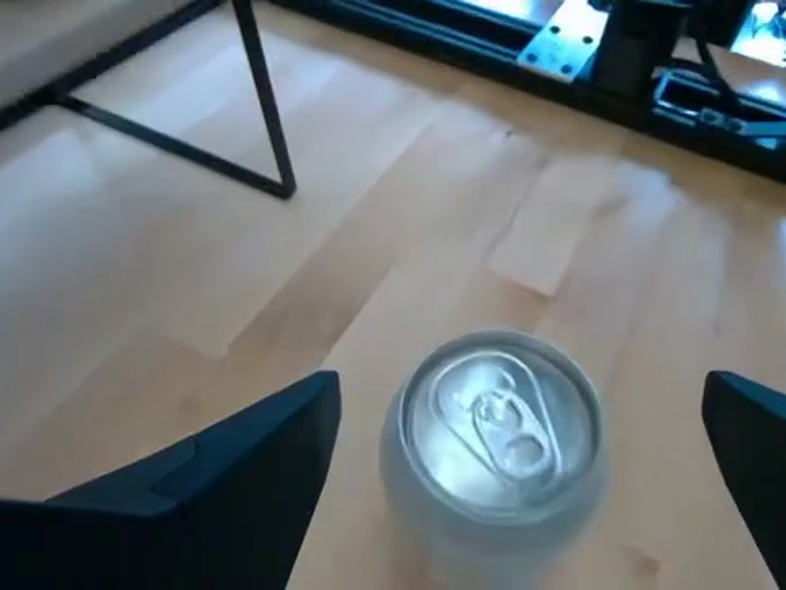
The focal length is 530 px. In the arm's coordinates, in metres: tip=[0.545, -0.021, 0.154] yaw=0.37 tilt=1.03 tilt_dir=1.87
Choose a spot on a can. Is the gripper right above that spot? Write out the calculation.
Can: pixel (493, 466)
Going straight down, the gripper lands at: (491, 461)
Offset right in the picture ~ 0.001 m
Offset up in the picture ~ -0.001 m
Picture right, in the arm's axes = (cos(yaw), sin(yaw)) = (cos(0.37), sin(0.37)) = (0.932, 0.362)
Picture up, in the arm's axes = (-sin(yaw), cos(yaw)) = (-0.362, 0.932)
Move = offset right * picture right + offset up * picture up = 0.001 * (0.932, 0.362) + (-0.001) * (-0.362, 0.932) = (0.001, -0.001) m
New position = tip + move = (0.545, -0.021) + (0.001, -0.001) = (0.546, -0.022) m
Distance to move = sqrt(0.001**2 + (-0.001)**2) = 0.001 m
Lined up (within 0.02 m)? 0.001 < 0.02, so yes
